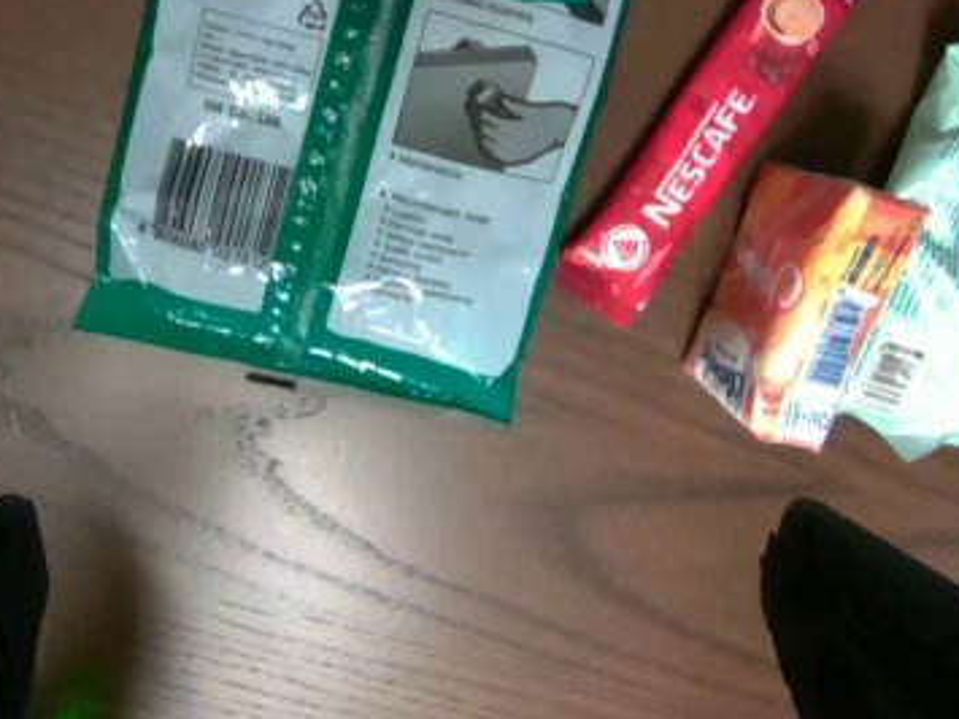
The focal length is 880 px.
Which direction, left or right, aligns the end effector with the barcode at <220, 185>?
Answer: left
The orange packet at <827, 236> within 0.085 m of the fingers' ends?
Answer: No.
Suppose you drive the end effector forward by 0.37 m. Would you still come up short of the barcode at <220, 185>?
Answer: No.
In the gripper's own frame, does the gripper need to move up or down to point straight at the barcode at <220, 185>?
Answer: Down.
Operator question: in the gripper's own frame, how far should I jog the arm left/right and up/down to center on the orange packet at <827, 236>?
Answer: Right: 0.114 m; down: 0.030 m.
